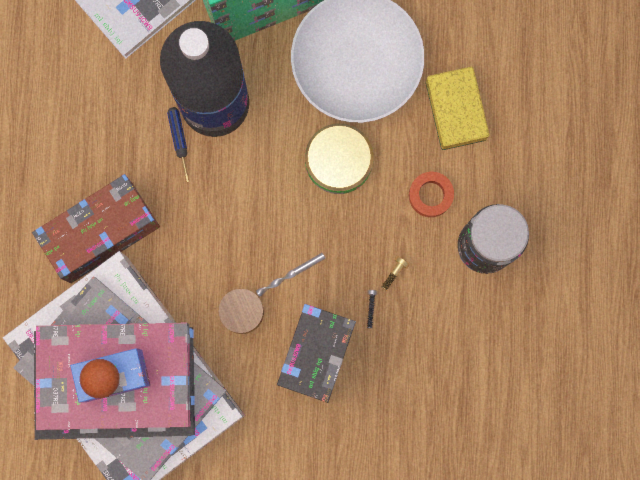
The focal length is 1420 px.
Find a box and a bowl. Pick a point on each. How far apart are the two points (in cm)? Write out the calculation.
Box: at (96, 229), depth ≈ 170.5 cm
Bowl: at (357, 58), depth ≈ 180.1 cm
Offset across the image ≈ 38.3 cm
Depth offset = 180.1 - 170.5 = 9.6 cm
Straight-line distance = sqrt(offset across the image^2 + depth offset^2) = sqrt(38.3^2 + 9.6^2) = 39.5 cm
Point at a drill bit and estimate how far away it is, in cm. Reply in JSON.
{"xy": [293, 273], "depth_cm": 176.9}
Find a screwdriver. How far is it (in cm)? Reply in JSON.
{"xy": [178, 136], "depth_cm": 177.9}
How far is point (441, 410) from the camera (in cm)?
175.8
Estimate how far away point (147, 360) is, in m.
1.609
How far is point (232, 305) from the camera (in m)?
1.736
